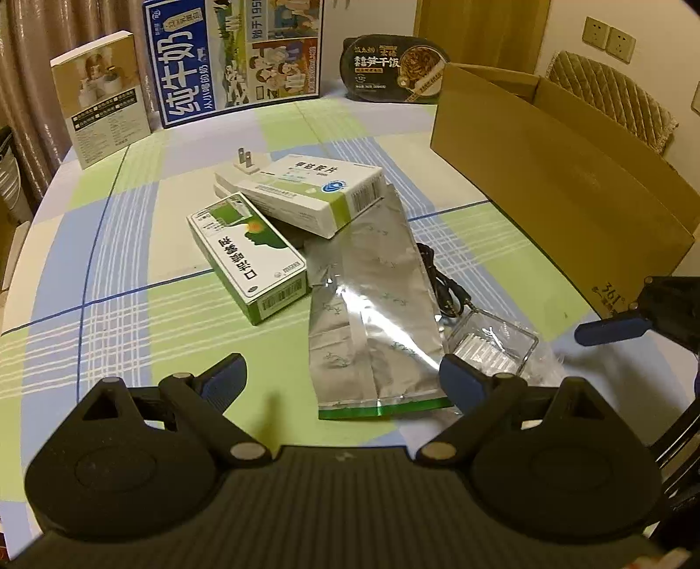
**Say the depth of the white plug adapter at (x=239, y=175). Reply in plain English.**
Its depth is about 30.1 centimetres.

**please estimate depth for the worktop at (x=131, y=245)
Reply in plain English.**
About 27.3 centimetres from the camera.

**For this image, is the open brown cardboard carton at (x=565, y=188) less than 44 centimetres away from the camera?**
yes

**Verify: the surface at (x=341, y=204) has smaller depth from the camera than the surface at (x=324, y=355).**
no

**What depth does the camera see the crinkled silver foil pouch at (x=372, y=307) at? Reply in plain English.**
Roughly 18.8 centimetres.

**Please report the distance between the lens and the surface at (x=264, y=173). Reply in plain English.**
Around 28.5 centimetres.

**How much distance separates the camera from the surface at (x=235, y=524)? Reply in plain English.**
The depth is 4.0 centimetres.

**Which of these is closer to the viewer: the surface at (x=550, y=185) or the surface at (x=463, y=217)? Reply in plain English.**
The closer one is the surface at (x=550, y=185).

